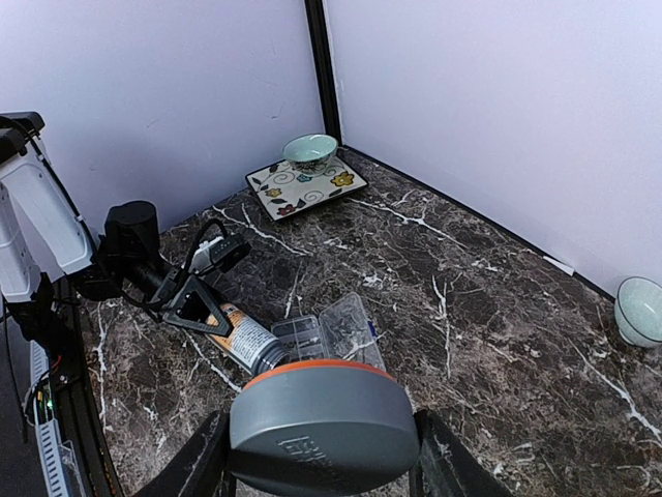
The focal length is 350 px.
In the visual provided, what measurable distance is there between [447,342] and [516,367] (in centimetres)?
10.0

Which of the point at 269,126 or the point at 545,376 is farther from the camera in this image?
the point at 269,126

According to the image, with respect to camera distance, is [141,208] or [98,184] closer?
[141,208]

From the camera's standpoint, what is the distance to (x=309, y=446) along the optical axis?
0.07 m

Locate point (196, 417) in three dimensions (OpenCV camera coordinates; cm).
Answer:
(-16.1, 21.5, 40.1)

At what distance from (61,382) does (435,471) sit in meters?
0.60

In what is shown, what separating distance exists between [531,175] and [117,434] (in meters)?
0.73

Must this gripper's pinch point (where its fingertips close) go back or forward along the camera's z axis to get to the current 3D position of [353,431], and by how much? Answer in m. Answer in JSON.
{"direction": "back", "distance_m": 0.023}

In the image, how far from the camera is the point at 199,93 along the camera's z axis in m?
0.67

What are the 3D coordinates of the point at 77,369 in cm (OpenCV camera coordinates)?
(-39.4, 19.3, 45.6)

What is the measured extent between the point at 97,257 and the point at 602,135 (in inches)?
27.36

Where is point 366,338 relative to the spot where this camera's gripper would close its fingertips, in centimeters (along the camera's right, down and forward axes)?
(6.0, 6.6, 36.7)

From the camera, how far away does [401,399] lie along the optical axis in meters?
0.08

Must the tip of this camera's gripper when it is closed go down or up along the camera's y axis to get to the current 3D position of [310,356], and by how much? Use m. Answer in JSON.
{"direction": "down", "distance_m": 0.088}

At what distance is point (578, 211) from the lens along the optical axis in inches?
17.48

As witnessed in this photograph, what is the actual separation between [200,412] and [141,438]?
9.4 centimetres

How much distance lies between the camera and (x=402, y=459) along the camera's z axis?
79 millimetres

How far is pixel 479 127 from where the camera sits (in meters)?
0.54

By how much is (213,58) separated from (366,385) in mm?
749

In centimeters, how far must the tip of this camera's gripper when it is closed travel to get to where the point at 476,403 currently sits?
35.5

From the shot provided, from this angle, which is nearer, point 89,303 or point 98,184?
point 89,303

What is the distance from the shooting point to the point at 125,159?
641mm

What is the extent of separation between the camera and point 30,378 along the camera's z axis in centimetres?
45.4

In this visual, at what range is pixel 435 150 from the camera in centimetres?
65.5

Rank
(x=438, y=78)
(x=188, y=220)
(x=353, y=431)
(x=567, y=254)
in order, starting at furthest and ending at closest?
(x=188, y=220)
(x=438, y=78)
(x=567, y=254)
(x=353, y=431)

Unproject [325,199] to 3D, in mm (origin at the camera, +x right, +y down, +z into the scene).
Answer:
(8, -97, 681)

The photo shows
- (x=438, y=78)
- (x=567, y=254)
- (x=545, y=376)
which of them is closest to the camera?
(x=545, y=376)
